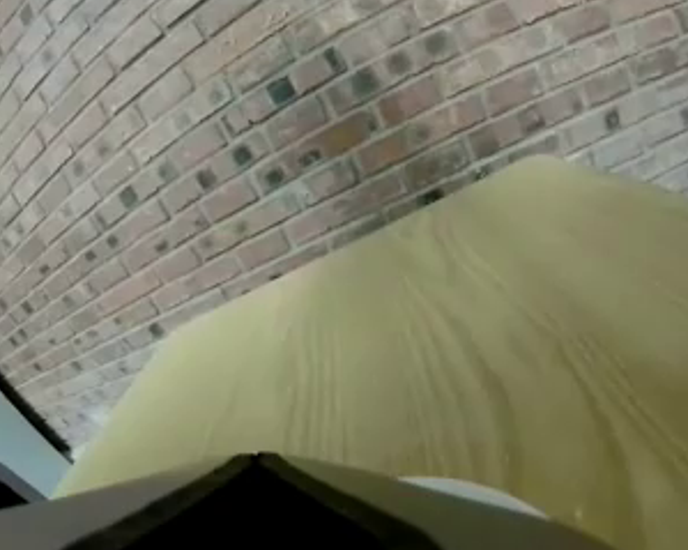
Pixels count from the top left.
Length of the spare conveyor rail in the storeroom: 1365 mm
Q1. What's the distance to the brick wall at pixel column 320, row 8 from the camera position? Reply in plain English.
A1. Approximately 0.503 meters.

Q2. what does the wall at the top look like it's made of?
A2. Brick and mortar

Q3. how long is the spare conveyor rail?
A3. 1365 mm

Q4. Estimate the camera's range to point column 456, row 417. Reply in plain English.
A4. Point column 456, row 417 sits about 0.173 meters away.

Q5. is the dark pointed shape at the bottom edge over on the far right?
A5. No, the dark pointed shape is left of centre along the bottom edge.

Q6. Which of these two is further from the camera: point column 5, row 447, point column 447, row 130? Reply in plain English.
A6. The more distant is point column 5, row 447.

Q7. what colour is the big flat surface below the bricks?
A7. It's a pale greenish yellow with darker streaks.

